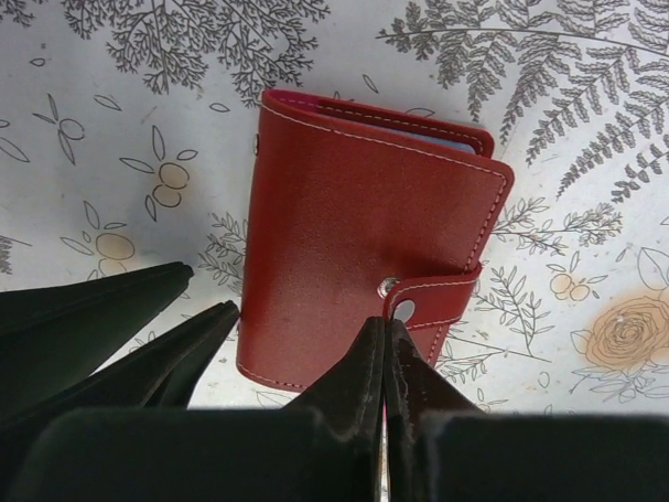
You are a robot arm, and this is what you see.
**Is the wallet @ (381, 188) positioned less than 3 inches from the arm's fingertips? Answer yes or no.**
yes

